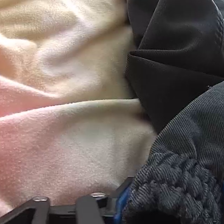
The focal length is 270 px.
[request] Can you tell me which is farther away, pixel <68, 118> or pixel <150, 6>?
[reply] pixel <150, 6>
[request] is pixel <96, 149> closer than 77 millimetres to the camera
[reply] no
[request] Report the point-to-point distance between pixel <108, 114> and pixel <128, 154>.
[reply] 31 millimetres
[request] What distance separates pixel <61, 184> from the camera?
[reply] 135 millimetres
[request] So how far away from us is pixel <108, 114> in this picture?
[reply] 188 millimetres
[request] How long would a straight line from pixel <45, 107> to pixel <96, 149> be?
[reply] 40 millimetres
